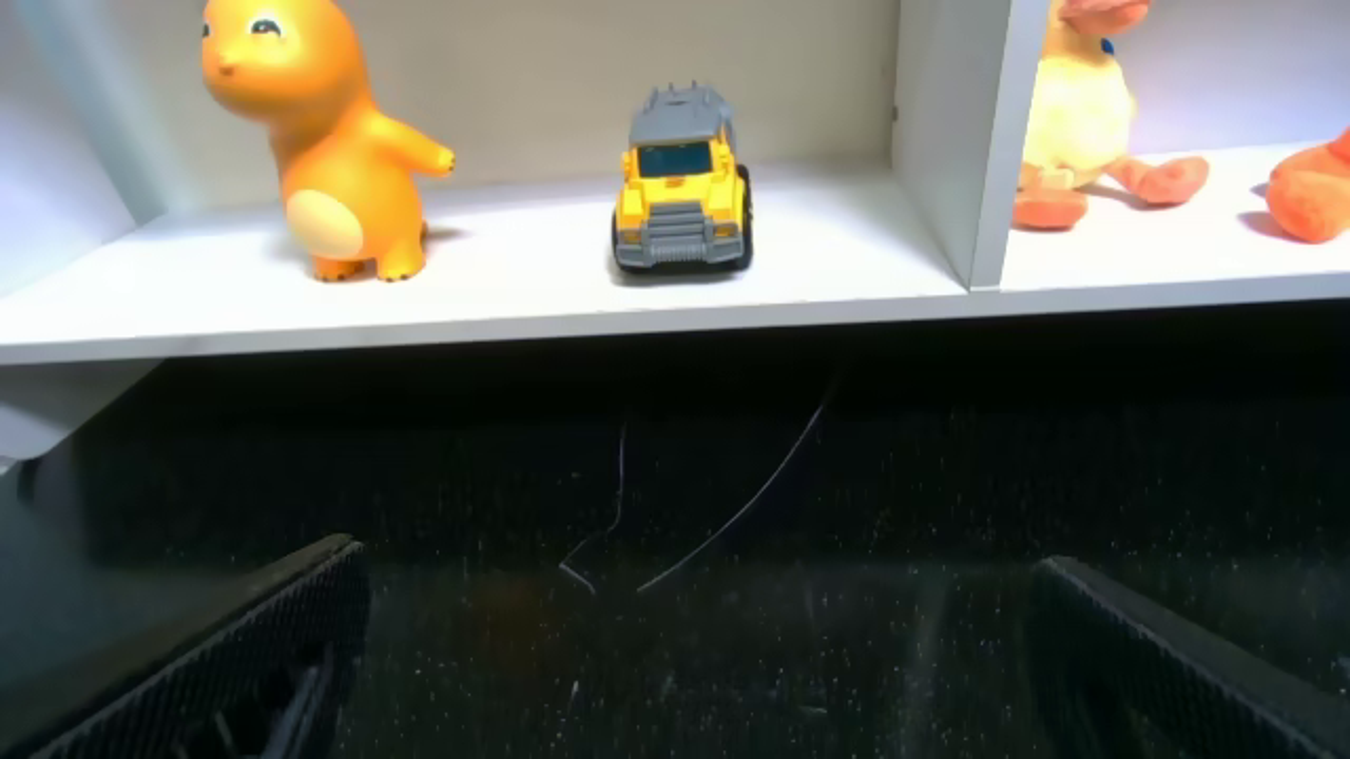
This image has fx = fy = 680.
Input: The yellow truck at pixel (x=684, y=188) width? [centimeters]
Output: ~5.7 centimeters
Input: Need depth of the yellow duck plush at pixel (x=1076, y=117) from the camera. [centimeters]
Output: ~33.4 centimeters
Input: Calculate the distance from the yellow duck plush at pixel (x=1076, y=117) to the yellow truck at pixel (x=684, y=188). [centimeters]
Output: ~20.4 centimeters
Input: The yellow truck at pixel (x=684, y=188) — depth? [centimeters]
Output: ~29.6 centimeters
